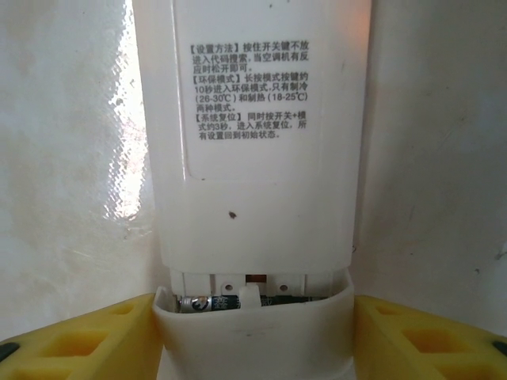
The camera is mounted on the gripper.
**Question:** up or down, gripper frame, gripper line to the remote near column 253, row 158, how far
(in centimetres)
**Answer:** Up by 4.7 cm.

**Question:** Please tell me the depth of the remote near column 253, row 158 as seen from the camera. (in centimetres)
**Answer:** 7.4 cm.

